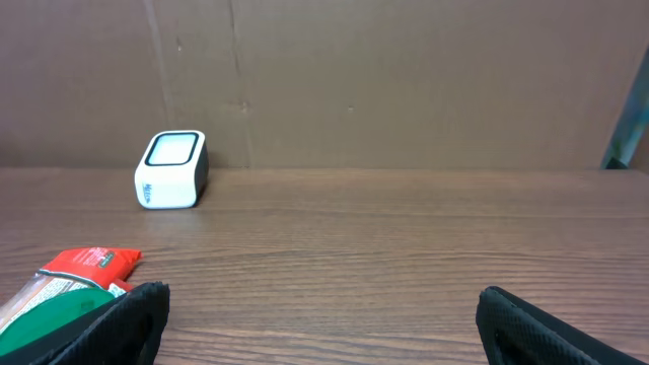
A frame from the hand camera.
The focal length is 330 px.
Operator: Distance from camera: which is greater, point (455, 242) or point (283, 65)?
Robot: Point (283, 65).
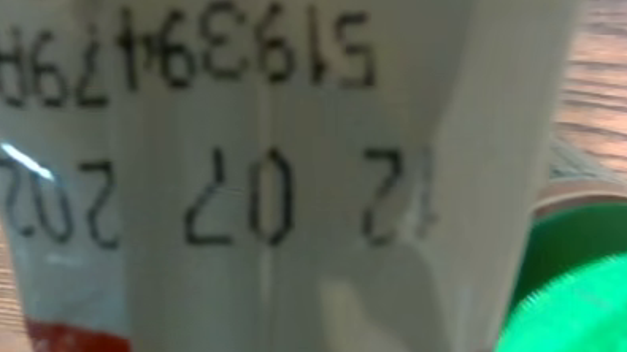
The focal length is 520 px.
Operator: Distance from camera: which is greater, point (597, 48) or point (615, 186)?
Robot: Point (597, 48).
